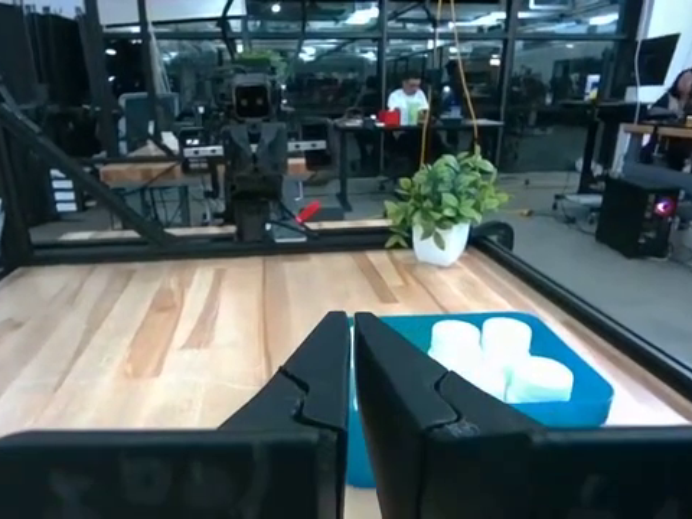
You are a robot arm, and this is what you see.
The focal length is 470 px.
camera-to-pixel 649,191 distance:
3.15m
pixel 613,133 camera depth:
3.92m
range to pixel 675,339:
2.27m
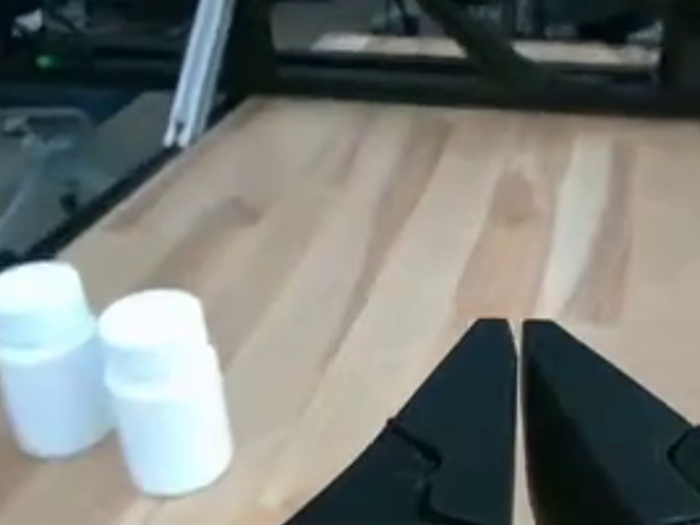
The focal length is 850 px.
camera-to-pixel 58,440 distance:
0.36m
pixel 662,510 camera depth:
0.06m
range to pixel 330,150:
0.62m
